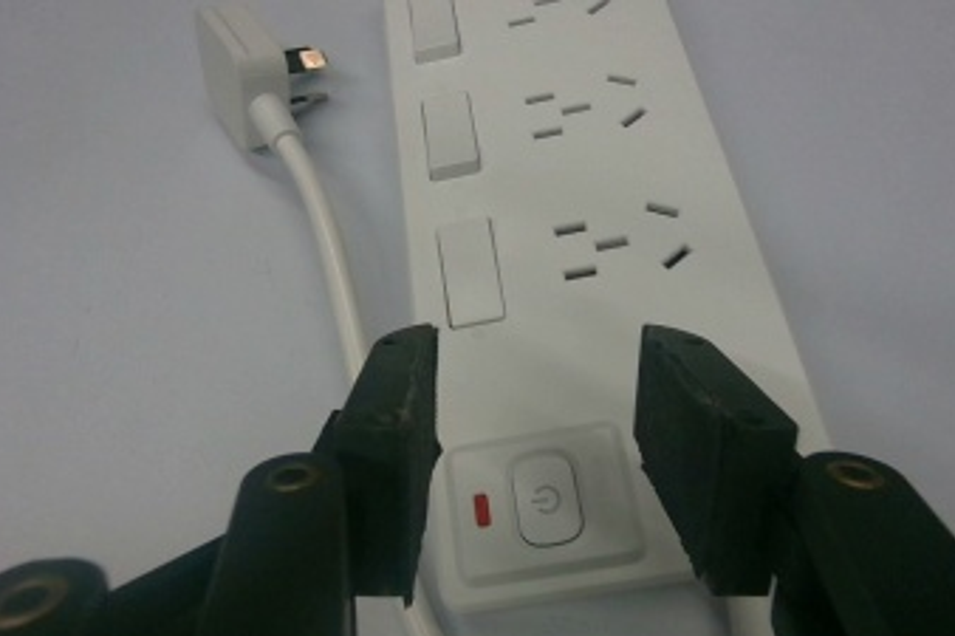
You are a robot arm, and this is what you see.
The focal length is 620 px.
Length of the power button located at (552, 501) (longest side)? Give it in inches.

0.7in

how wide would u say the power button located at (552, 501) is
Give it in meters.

0.013m

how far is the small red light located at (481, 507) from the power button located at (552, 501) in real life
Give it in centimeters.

1.5cm

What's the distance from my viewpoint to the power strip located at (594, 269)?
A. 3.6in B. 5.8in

B.

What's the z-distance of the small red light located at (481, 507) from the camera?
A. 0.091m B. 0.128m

B.

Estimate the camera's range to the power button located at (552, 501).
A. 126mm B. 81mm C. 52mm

A.

